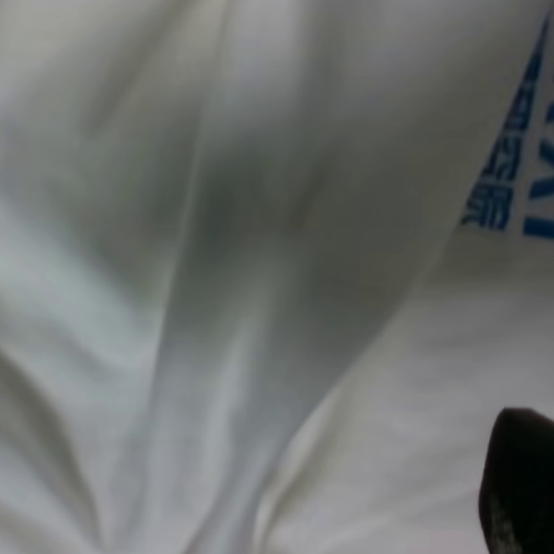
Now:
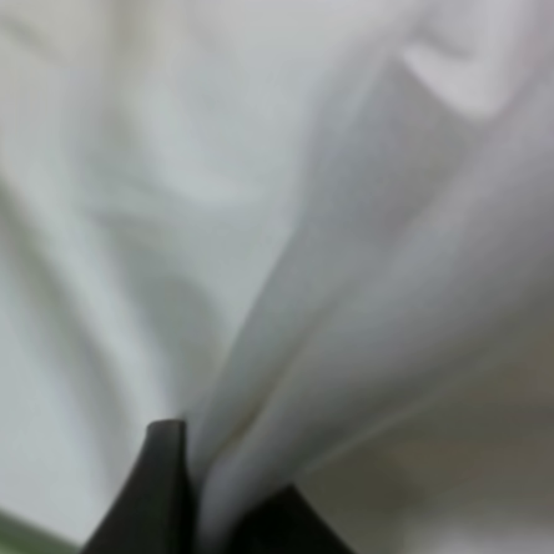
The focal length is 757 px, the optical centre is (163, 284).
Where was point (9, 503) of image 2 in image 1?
out of view
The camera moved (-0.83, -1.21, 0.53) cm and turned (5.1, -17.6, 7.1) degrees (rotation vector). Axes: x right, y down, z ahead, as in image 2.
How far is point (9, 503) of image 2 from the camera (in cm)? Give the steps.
In image 1: out of view, so can't triangulate
Depth: about 23.7 cm
